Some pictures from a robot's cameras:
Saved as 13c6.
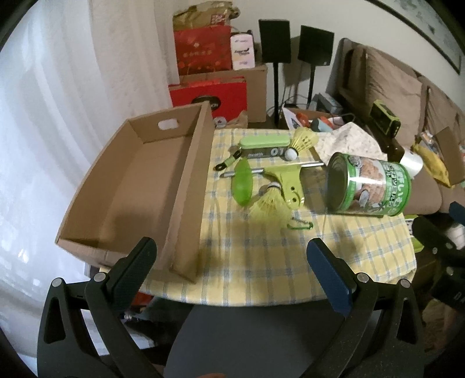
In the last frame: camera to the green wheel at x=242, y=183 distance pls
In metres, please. 0.314
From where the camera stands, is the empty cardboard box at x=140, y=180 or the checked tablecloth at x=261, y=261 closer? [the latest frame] checked tablecloth
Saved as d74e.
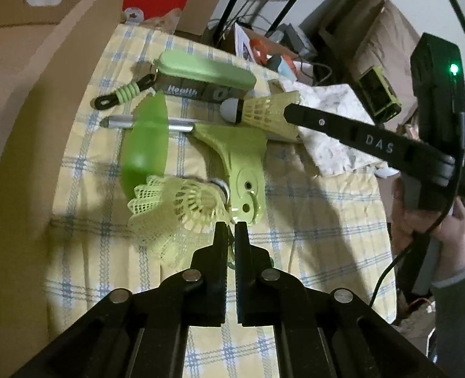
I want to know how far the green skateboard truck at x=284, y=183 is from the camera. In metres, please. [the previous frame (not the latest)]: 0.298
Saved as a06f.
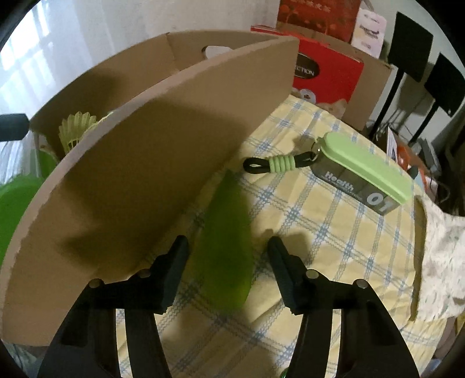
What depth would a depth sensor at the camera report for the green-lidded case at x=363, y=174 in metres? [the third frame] 0.112
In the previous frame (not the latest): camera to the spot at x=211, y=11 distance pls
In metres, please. 0.506
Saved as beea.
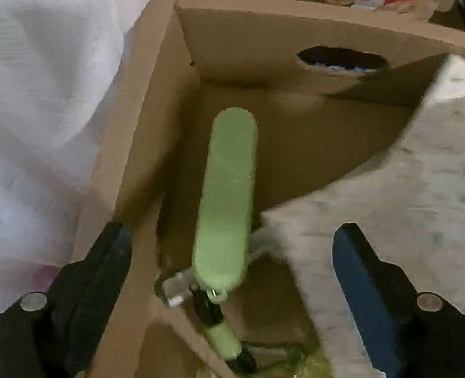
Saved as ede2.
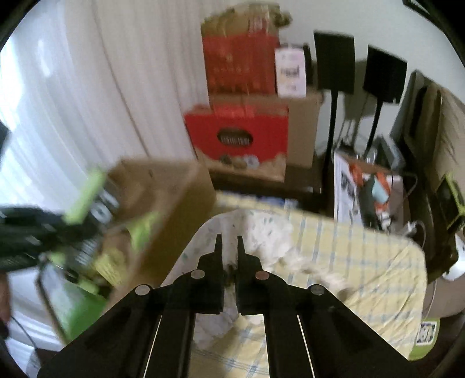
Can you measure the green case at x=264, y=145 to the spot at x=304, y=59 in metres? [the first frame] 0.784
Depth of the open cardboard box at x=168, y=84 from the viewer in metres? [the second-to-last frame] 0.193
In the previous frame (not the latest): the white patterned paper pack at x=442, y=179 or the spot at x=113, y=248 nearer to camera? spot at x=113, y=248
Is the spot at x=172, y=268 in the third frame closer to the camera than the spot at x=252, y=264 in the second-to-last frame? yes
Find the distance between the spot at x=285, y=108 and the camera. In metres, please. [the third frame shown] 0.197
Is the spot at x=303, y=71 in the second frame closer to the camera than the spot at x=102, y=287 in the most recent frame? no
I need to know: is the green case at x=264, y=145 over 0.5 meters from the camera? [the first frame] no
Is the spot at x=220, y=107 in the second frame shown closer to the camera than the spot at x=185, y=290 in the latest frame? no
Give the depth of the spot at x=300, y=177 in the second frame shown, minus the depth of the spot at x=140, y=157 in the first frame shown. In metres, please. -0.153
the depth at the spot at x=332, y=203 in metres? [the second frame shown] 0.266
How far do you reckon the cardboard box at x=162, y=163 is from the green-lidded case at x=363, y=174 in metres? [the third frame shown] 0.143
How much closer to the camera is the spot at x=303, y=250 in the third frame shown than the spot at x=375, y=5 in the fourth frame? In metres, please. 0.345
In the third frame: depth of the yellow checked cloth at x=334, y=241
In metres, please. 0.120
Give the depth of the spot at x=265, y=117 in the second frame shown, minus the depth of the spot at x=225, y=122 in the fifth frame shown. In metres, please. -0.272
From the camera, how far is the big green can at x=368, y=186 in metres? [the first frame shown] 0.203
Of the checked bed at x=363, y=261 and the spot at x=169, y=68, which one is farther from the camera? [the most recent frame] spot at x=169, y=68
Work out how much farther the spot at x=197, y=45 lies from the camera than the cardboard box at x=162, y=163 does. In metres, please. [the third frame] 0.117
